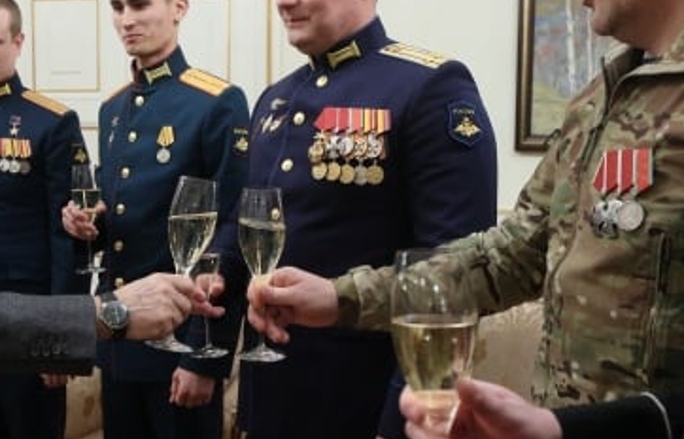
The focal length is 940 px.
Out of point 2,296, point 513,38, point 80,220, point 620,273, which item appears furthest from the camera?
point 513,38

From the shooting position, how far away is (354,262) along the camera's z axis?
2.09m

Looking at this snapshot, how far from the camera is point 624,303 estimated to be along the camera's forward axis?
1224 millimetres

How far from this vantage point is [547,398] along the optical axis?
1367mm

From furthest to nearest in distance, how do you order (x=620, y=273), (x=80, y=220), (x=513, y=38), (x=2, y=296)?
1. (x=513, y=38)
2. (x=80, y=220)
3. (x=2, y=296)
4. (x=620, y=273)

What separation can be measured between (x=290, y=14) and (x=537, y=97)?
241cm

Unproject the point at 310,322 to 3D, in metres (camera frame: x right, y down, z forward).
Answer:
(-0.06, 0.19, 1.71)

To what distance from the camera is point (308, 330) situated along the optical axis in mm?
2123

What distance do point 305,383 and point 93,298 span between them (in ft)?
2.00

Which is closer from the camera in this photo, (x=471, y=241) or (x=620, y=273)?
(x=620, y=273)

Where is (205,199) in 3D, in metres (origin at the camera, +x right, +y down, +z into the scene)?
(-0.28, -0.04, 1.89)

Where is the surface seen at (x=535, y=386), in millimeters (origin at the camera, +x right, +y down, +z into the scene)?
(282, 247, 1423)

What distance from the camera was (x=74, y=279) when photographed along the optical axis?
9.57 ft

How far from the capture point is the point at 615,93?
1330 mm

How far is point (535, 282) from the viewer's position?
1.61 meters

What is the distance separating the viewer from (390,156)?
208cm

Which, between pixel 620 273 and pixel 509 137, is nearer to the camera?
pixel 620 273

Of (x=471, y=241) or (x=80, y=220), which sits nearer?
(x=471, y=241)

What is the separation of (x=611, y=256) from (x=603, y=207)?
65 millimetres

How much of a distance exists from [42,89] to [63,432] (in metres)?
2.26

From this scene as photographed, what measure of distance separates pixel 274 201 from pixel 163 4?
1.38m

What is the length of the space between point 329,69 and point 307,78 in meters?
0.07

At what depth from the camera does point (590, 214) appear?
127 centimetres
